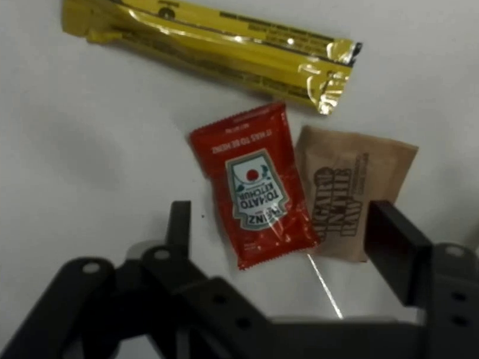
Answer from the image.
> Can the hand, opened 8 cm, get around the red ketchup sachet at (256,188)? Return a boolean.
True
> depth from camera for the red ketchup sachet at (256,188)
~17.4 cm.
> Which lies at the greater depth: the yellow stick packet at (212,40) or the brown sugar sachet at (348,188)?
The brown sugar sachet.
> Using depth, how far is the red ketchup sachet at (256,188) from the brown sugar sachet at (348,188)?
~4.4 cm.
